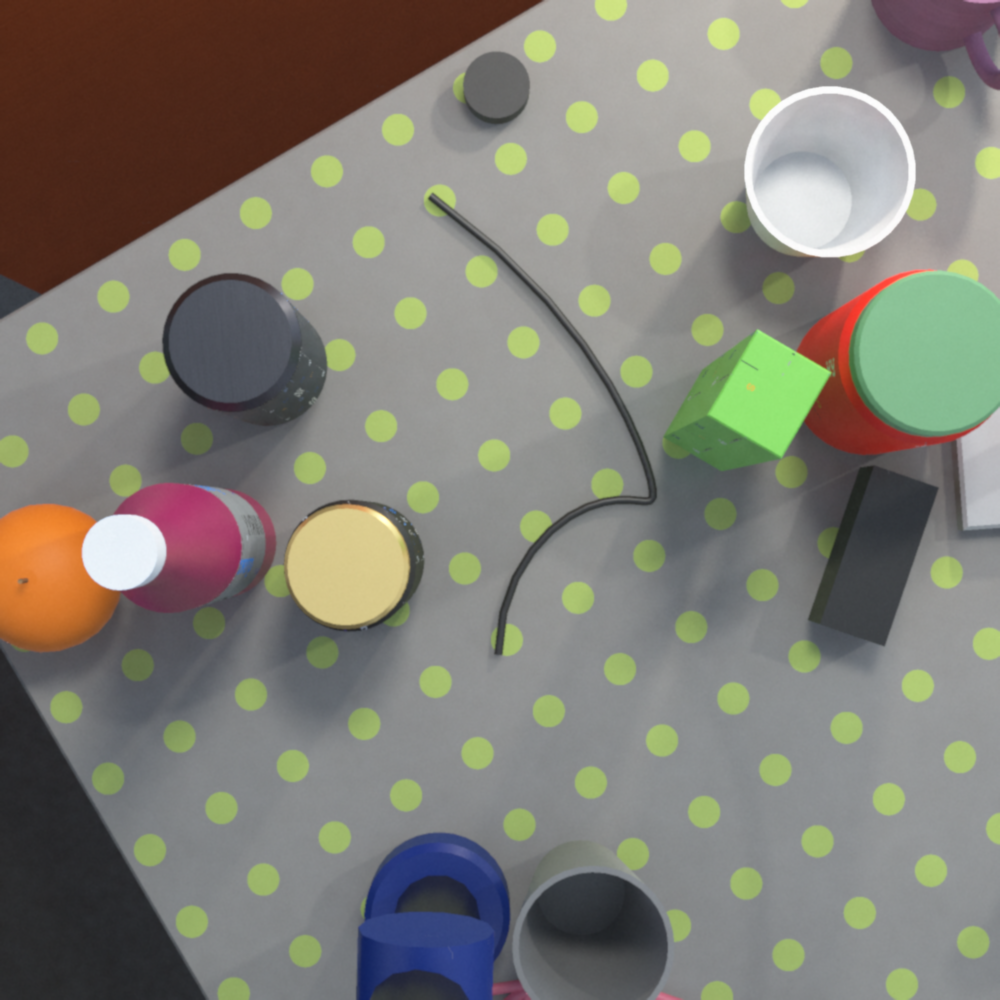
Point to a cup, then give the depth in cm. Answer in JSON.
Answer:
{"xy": [591, 930], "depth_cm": 85.1}

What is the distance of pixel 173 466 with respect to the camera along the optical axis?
85.8 centimetres

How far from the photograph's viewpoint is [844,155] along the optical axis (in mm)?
842

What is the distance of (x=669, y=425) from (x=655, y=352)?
0.134 feet

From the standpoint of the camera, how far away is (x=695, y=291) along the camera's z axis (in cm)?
85.9

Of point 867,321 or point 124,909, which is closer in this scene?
point 867,321

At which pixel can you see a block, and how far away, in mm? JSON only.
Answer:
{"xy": [873, 554], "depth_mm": 824}

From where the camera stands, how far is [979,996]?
855 mm

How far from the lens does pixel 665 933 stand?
74.4 centimetres

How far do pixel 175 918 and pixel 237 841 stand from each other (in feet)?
0.177

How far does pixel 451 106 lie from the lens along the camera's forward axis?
860 mm

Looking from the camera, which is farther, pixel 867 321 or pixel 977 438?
pixel 977 438

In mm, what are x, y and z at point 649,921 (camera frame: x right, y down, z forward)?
(75, 212, 785)

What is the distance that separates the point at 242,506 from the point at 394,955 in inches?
9.70

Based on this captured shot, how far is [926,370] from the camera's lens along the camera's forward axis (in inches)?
28.11

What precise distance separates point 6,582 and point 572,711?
306mm

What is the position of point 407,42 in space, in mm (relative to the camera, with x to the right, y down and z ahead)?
(-87, -428, 1462)

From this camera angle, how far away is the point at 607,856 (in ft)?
2.603

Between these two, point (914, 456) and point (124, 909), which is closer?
point (914, 456)
